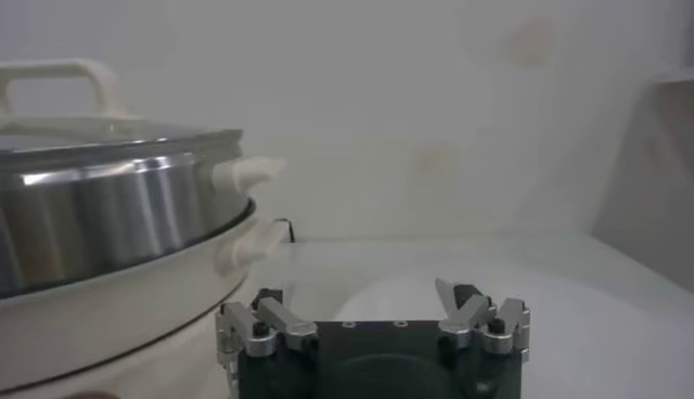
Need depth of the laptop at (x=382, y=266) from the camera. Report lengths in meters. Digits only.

can't see any laptop

